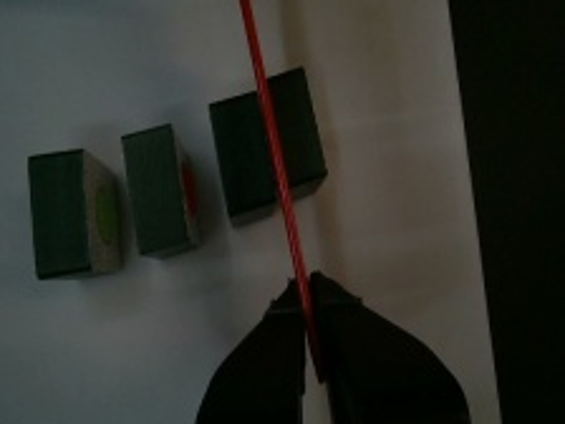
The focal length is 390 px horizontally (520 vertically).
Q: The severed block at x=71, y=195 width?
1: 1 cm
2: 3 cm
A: 2
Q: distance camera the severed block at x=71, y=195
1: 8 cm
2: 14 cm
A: 2
